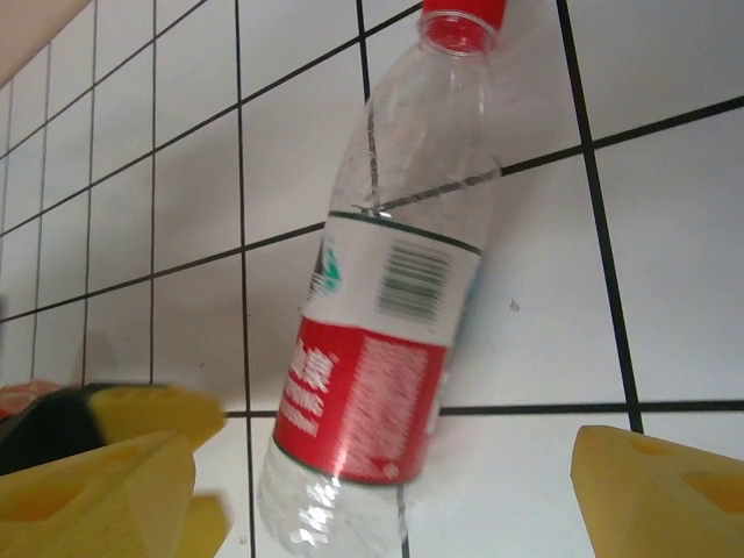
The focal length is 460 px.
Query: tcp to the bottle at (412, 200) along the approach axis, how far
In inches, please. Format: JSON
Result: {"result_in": 4}
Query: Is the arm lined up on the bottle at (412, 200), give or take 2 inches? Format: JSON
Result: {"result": true}
